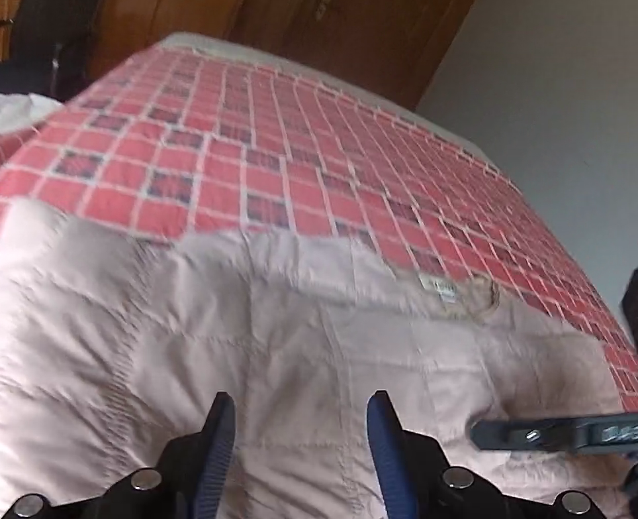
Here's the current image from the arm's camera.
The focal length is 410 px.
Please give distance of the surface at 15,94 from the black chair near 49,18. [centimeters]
approx 62.4 centimeters

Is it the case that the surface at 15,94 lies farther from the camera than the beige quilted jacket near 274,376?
yes

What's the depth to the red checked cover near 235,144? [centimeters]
Looks like 46.8 centimeters.

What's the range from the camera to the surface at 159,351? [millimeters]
Estimated at 205 millimeters.

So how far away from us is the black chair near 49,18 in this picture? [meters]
It's roughly 1.331 meters from the lens.

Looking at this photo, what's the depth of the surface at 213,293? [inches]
It's roughly 10.0 inches from the lens.

